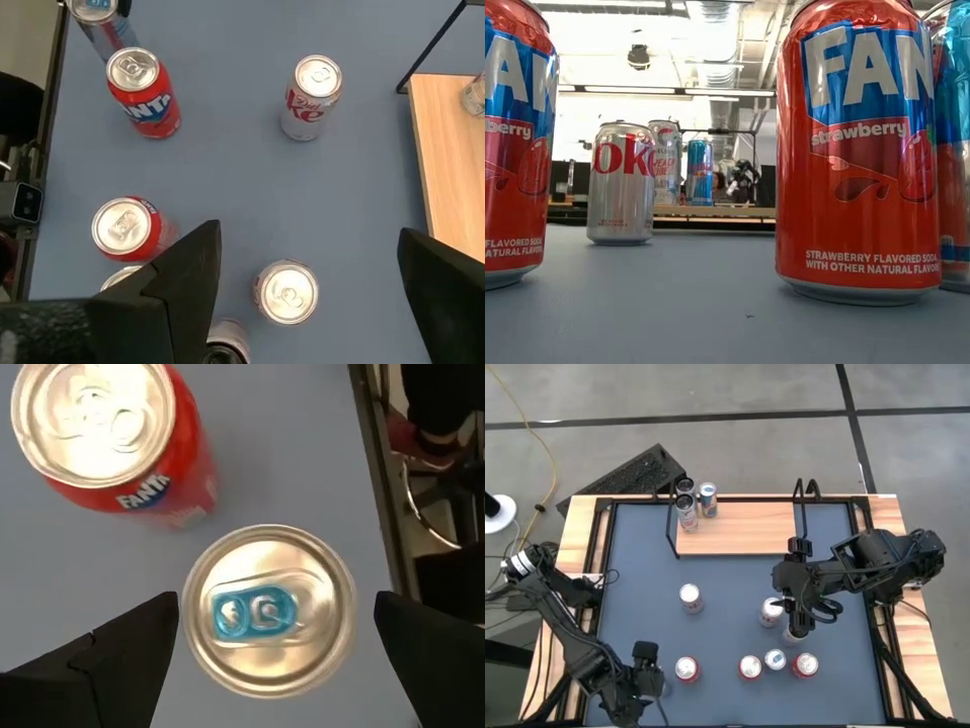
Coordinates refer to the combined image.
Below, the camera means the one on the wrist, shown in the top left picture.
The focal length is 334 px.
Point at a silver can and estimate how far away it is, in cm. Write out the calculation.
Pixel: (286, 291)
Endpoints: (254, 292), (318, 292)
Span in pixels = 318 - 254 = 64 px
True span: about 6.3 cm
Distance = focal length * true span / span in pixels = 334 * 6.3 / 64 = 32.9 cm
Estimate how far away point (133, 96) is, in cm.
35.7
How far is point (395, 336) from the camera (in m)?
0.43
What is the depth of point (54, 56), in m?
0.48
